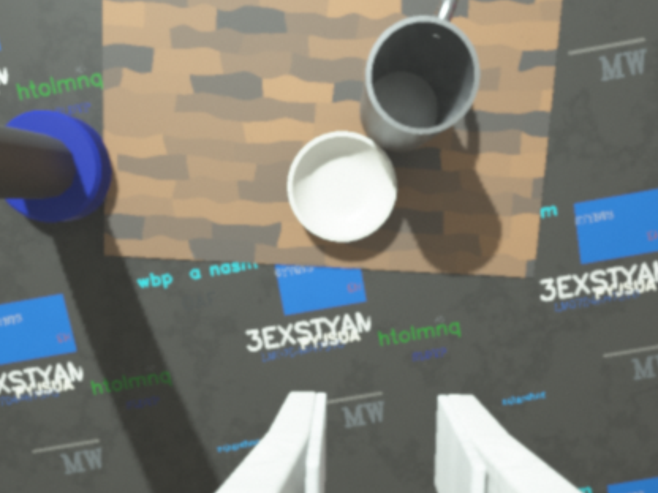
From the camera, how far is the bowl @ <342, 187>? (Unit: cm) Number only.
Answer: 38.1
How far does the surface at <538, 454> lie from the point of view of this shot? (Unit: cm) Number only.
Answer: 40.6
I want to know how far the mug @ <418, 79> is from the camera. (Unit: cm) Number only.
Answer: 37.0
